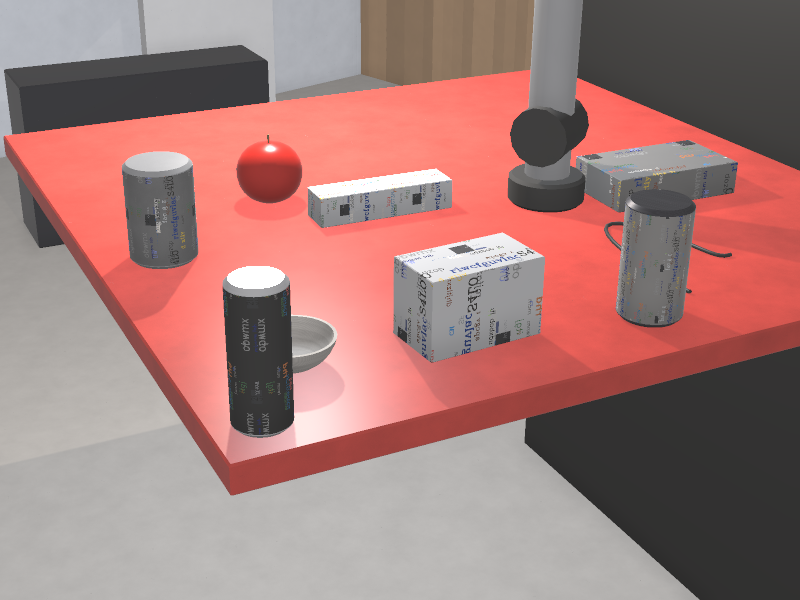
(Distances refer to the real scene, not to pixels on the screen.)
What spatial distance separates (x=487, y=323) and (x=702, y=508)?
956 mm

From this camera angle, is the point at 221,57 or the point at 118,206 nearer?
the point at 118,206

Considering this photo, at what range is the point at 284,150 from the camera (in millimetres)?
1457

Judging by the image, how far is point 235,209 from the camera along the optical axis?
1.468 metres

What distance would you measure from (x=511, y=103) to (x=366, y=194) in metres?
0.547

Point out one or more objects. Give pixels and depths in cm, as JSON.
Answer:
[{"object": "can", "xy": [160, 209], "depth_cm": 127.2}]

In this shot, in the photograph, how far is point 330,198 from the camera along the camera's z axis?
1405mm

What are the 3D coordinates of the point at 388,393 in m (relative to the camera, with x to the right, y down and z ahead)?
(-0.010, 0.082, 1.067)

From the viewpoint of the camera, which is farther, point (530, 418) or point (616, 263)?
point (530, 418)

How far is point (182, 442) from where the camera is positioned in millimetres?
2419

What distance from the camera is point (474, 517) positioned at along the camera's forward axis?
219.9cm

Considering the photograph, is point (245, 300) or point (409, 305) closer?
point (245, 300)

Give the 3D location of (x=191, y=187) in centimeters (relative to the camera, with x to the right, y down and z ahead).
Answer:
(-22.1, -11.9, 129.2)

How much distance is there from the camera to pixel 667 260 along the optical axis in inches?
45.45

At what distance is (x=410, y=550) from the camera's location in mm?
2110

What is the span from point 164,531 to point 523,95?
0.979m

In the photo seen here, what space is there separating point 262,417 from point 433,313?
19.8cm

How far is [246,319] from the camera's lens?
0.949 meters
